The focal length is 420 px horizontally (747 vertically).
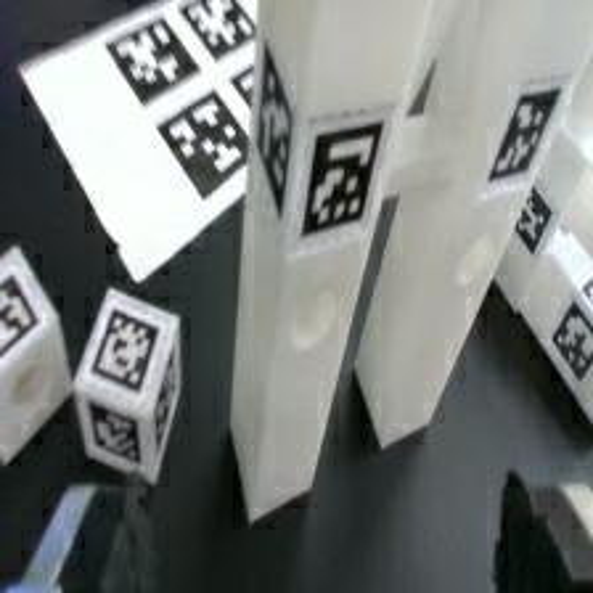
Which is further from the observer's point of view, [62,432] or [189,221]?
[189,221]

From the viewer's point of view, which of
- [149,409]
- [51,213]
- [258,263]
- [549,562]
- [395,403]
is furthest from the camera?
[51,213]

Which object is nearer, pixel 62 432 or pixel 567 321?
pixel 62 432

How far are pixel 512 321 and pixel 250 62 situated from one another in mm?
211

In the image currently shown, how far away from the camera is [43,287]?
0.687 ft

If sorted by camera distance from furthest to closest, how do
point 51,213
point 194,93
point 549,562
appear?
point 194,93, point 51,213, point 549,562

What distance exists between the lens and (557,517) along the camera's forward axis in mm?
73

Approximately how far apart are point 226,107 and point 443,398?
17.9 cm

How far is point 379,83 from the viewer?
10.1cm

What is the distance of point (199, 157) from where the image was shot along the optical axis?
0.267 m

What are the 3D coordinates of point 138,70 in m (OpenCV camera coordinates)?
(-0.112, -0.086, 0.290)

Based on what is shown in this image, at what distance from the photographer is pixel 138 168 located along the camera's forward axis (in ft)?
0.832

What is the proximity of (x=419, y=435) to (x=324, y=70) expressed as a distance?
154 mm

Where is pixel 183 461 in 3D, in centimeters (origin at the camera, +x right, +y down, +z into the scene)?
(-5.2, 4.3, 18.8)

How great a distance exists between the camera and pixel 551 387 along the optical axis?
0.248m

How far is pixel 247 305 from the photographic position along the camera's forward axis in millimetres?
151

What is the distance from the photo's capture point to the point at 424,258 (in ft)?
0.542

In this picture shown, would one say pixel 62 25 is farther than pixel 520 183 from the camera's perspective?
Yes

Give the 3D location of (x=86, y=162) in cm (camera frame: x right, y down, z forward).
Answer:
(-12.6, -4.3, 24.7)

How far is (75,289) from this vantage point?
212 millimetres

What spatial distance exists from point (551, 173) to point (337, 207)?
0.598ft

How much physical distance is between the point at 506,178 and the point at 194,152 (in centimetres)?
18.8
